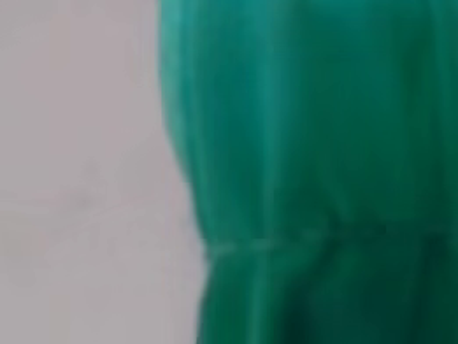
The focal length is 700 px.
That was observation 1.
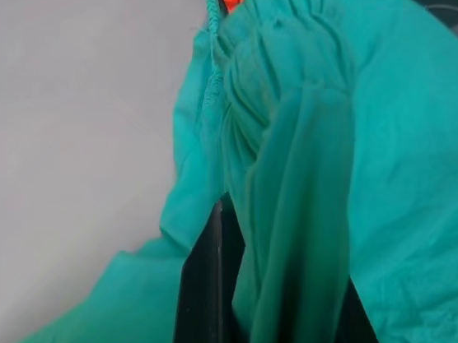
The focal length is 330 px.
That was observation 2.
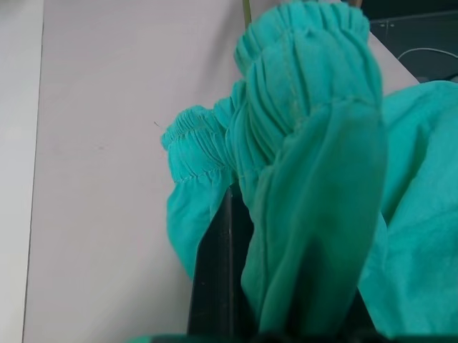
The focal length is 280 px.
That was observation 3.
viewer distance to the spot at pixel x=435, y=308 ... 14.5 centimetres.
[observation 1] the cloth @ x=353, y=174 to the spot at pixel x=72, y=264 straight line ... 24.4 centimetres.
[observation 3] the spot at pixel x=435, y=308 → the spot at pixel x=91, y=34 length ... 45.4 centimetres.
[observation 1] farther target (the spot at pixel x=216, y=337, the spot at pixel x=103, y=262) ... The spot at pixel x=103, y=262.
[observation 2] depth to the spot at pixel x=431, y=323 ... 15.2 centimetres.
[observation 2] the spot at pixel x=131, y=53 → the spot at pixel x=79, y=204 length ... 13.6 centimetres.
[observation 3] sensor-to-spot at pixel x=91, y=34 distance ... 37.8 centimetres.
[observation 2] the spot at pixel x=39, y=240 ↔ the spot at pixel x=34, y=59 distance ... 17.5 centimetres.
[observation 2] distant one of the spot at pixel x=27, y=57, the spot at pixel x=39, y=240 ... The spot at pixel x=27, y=57.
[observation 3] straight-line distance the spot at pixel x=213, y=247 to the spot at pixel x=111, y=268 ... 17.9 centimetres.
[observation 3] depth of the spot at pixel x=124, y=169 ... 25.9 centimetres.
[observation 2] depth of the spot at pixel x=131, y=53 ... 27.7 centimetres.
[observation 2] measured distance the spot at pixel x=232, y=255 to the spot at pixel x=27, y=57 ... 32.0 centimetres.
